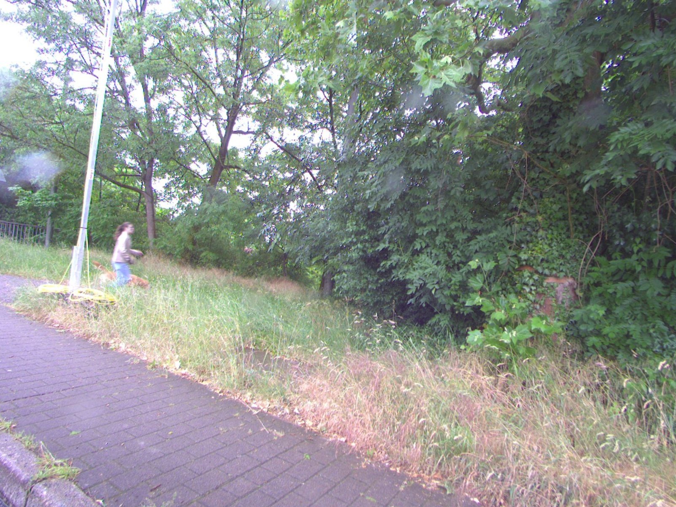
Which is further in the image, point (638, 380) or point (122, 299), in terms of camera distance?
point (122, 299)

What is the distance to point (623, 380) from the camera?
360 cm

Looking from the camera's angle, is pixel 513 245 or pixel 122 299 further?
pixel 122 299

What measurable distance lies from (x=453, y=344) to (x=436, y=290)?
25.0 inches

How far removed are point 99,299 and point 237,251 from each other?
1125 centimetres

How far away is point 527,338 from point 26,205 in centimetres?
1972

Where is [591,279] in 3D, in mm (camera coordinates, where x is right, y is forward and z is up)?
(2475, 4011, -241)

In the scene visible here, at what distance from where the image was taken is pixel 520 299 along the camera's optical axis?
13.6 feet

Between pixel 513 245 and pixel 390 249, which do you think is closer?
pixel 513 245

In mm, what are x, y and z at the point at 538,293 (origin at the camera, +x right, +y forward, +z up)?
(1989, 4099, -378)

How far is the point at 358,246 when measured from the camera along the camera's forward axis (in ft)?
18.3

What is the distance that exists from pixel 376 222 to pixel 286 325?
7.15ft

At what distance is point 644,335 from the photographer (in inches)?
138

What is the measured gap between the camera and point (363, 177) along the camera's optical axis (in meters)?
4.48

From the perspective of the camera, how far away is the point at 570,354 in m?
3.92

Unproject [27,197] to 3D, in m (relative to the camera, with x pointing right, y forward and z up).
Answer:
(-12.02, 16.43, 2.06)

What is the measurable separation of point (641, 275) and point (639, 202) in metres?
0.66

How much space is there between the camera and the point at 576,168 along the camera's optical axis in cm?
367

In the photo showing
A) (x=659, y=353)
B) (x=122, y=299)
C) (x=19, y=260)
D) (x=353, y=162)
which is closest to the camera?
(x=659, y=353)

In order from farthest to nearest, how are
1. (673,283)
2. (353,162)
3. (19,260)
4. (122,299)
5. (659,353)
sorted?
1. (19,260)
2. (122,299)
3. (353,162)
4. (673,283)
5. (659,353)

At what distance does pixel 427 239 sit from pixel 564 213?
1348mm

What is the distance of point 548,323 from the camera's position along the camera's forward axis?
11.5ft

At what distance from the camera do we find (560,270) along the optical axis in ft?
13.3
